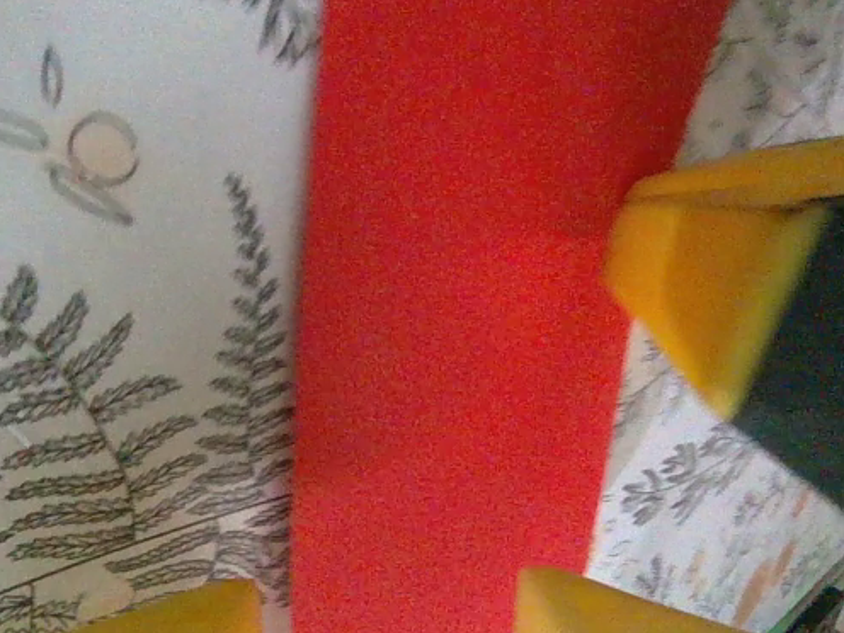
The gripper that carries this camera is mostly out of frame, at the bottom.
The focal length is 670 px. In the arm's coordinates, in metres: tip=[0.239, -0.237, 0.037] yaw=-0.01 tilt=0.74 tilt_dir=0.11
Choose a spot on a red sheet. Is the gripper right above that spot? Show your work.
Red sheet: at (501, 92)
Going straight down, the gripper lands at: (299, 536)
Offset right in the picture ≈ 0.041 m
Offset up in the picture ≈ 0.067 m
Picture right, in the arm's axes = (cos(yaw), sin(yaw)) = (cos(-0.01), sin(-0.01)) = (1.000, -0.010)
Picture up, in the arm's axes = (-sin(yaw), cos(yaw)) = (0.010, 1.000)
Move = offset right × picture right + offset up × picture up = 0.041 × (1.000, -0.010) + 0.067 × (0.010, 1.000) = (0.042, 0.067) m
Goal = tip + move = (0.239, -0.237) + (0.042, 0.067) = (0.281, -0.170) m
Distance to move = √(0.042² + 0.067²) = 0.079 m
Lined up (within 0.02 m)? 0.079 ≥ 0.02, so no
